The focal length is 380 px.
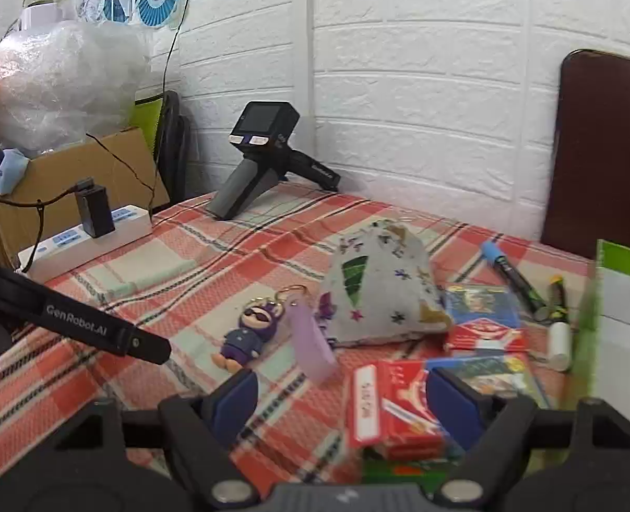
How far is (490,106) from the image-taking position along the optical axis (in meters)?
0.423

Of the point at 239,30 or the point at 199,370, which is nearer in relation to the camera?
the point at 199,370

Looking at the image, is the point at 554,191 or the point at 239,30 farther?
the point at 239,30

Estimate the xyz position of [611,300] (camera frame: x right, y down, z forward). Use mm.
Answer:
(245, 32, 254)

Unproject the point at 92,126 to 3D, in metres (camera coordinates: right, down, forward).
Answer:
(-0.411, -0.246, 0.611)

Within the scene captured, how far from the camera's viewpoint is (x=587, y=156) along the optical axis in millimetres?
354

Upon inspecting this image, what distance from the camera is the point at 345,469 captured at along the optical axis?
0.599 feet

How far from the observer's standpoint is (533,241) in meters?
0.445

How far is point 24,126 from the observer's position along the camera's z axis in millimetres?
520

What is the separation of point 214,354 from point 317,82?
0.457 meters

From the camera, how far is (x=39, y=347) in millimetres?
274

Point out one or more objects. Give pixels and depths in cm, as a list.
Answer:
- red card pack (392, 414): 17.2 cm

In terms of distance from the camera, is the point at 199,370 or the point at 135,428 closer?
the point at 135,428

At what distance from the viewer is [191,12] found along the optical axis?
67.0cm

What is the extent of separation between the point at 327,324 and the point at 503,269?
0.184m

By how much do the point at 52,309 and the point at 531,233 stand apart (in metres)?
0.496

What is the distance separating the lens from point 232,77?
2.184 feet

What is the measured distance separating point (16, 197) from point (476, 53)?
2.210 ft
